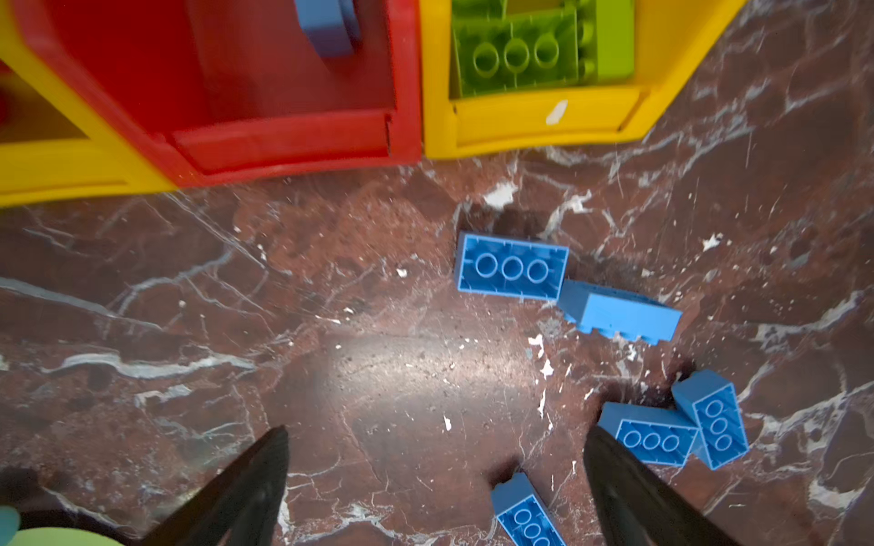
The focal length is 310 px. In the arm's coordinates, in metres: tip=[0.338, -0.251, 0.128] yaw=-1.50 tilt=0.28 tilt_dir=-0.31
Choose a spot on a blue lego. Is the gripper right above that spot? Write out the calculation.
Blue lego: at (325, 27)
Where the gripper would land: (413, 315)
Gap right in the picture ≈ -0.038 m
Gap up in the picture ≈ 0.140 m
Picture right, in the arm's axes = (cos(yaw), sin(yaw)) = (cos(-1.50), sin(-1.50)) = (0.071, -0.997)
Picture up, in the arm's axes = (-sin(yaw), cos(yaw)) = (0.997, 0.071)
Move = gap right × picture right + gap up × picture up = -0.038 × (0.071, -0.997) + 0.140 × (0.997, 0.071) = (0.137, 0.048) m
Goal = tip + move = (0.338, -0.251) + (0.137, 0.048) = (0.475, -0.203) m
Length of the move = √(0.137² + 0.048²) = 0.145 m
Lined up (within 0.02 m)? 0.145 ≥ 0.02, so no
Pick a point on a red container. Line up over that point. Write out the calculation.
Red container: at (284, 142)
Where the gripper would land: (413, 315)
Gap right in the picture ≈ -0.058 m
Gap up in the picture ≈ 0.094 m
Picture right, in the arm's axes = (cos(yaw), sin(yaw)) = (cos(-1.50), sin(-1.50)) = (0.071, -0.997)
Picture up, in the arm's axes = (-sin(yaw), cos(yaw)) = (0.997, 0.071)
Move = gap right × picture right + gap up × picture up = -0.058 × (0.071, -0.997) + 0.094 × (0.997, 0.071) = (0.090, 0.065) m
Goal = tip + move = (0.338, -0.251) + (0.090, 0.065) = (0.428, -0.186) m
Length of the move = √(0.090² + 0.065²) = 0.111 m
Lined up before moving (within 0.02 m)? 0.111 ≥ 0.02, so no
